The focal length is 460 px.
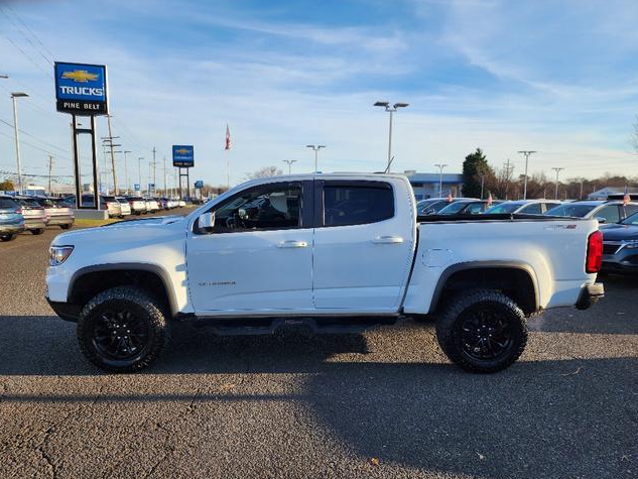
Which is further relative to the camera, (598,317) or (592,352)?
(598,317)

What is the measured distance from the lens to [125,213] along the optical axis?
35984 mm

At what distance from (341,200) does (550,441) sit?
2.60 m

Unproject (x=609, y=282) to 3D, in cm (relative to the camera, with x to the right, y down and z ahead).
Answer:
(568, 85, 900)

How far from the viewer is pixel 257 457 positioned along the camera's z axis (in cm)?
302

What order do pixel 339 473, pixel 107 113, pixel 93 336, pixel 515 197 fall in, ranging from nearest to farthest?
pixel 339 473, pixel 93 336, pixel 107 113, pixel 515 197

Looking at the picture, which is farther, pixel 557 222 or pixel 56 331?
pixel 56 331

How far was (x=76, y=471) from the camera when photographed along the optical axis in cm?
287

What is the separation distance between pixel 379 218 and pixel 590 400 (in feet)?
7.69

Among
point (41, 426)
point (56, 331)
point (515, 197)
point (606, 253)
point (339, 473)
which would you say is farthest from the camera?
point (515, 197)

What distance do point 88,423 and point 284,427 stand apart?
149 cm

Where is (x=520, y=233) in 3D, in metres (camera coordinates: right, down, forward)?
(1.89, -0.06, 4.31)

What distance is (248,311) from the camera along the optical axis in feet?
14.4

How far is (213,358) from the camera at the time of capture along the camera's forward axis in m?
4.81

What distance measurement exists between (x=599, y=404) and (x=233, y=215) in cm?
359

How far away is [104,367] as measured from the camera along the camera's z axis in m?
4.32

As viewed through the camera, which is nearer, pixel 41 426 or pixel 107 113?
pixel 41 426

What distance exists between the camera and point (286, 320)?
175 inches

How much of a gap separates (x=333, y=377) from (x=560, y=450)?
1.92 metres

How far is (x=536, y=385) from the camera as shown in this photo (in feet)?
13.5

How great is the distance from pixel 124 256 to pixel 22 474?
6.29ft

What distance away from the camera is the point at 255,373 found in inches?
173

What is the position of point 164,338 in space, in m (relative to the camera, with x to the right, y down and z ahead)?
(-1.46, 0.93, 4.33)
